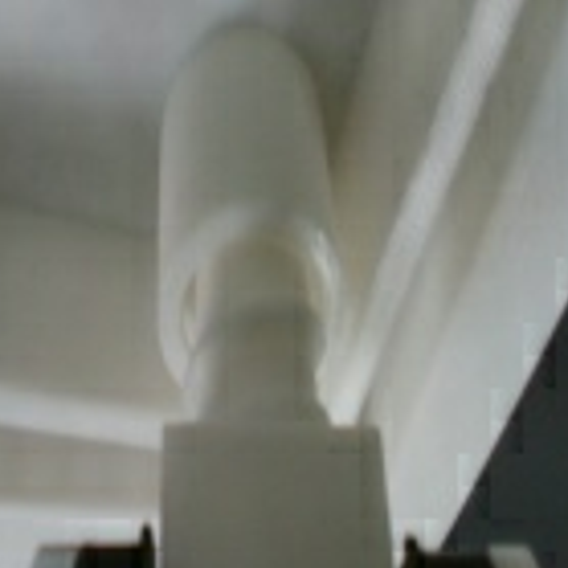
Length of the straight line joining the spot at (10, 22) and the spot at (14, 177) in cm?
2.1
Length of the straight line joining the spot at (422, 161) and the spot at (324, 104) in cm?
2.8
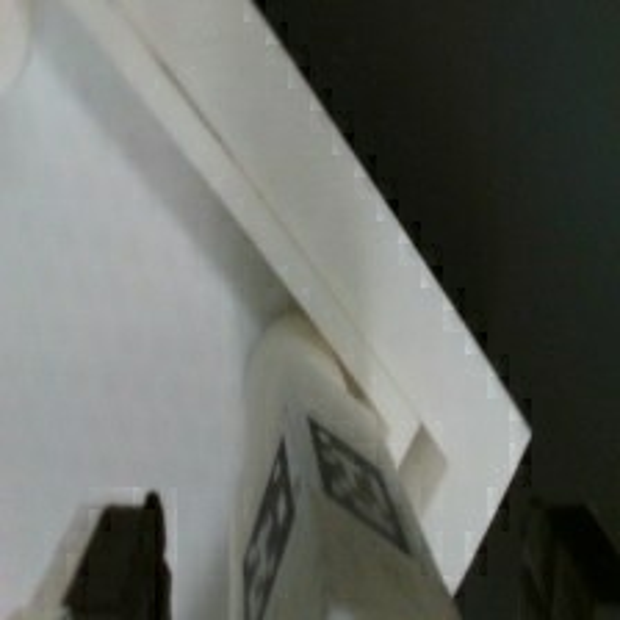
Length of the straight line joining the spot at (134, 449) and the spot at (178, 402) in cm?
1.7
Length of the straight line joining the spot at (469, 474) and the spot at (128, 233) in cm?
11.5
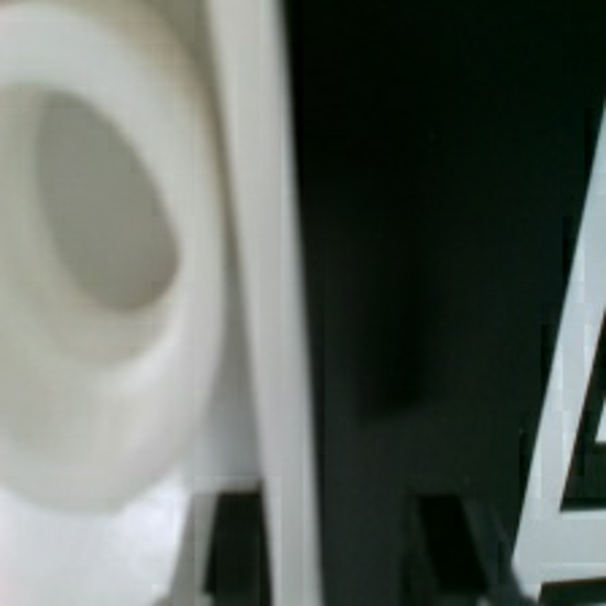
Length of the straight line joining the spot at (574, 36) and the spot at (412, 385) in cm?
5.2
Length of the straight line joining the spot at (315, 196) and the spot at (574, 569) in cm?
9.7
